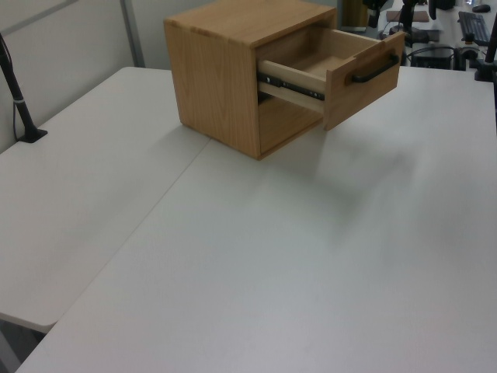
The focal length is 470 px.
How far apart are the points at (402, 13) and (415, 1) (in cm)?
3.6
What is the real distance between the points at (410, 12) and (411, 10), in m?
0.003
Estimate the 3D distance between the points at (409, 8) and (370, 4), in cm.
11.9
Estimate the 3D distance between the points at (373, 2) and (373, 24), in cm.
5.2
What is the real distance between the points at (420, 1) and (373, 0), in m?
0.137
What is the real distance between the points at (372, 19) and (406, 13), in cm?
10.0
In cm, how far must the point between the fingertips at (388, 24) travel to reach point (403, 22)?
4.3
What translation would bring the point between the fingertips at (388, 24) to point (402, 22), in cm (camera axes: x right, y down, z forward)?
3.7, -1.2, 1.9
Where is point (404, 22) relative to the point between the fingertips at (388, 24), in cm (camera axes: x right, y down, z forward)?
3.9, -1.0, 1.5
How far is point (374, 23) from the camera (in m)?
1.006
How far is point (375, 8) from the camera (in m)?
0.986
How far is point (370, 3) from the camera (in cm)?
97.0
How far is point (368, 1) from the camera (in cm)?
97.8
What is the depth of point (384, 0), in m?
0.978
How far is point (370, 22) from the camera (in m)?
1.009
